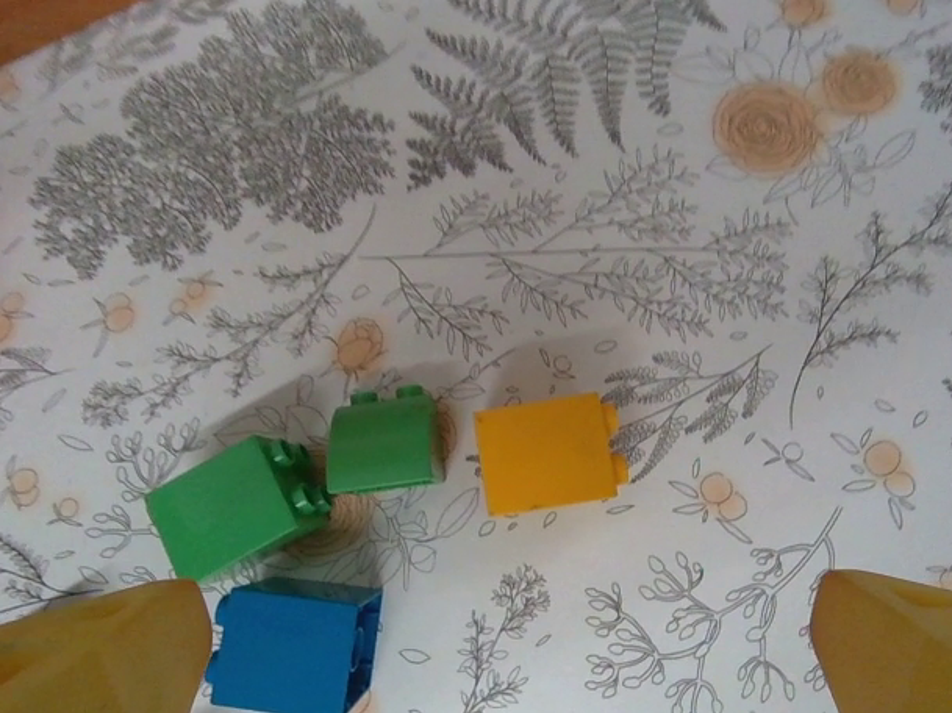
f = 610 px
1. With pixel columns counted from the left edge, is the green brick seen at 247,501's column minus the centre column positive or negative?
negative
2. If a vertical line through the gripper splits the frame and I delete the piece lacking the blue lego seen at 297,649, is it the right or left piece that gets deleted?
right
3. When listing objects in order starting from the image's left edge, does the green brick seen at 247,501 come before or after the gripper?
before
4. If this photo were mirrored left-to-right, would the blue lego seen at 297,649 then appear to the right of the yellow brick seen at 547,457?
yes
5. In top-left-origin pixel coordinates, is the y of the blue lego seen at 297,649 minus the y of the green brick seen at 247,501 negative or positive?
positive
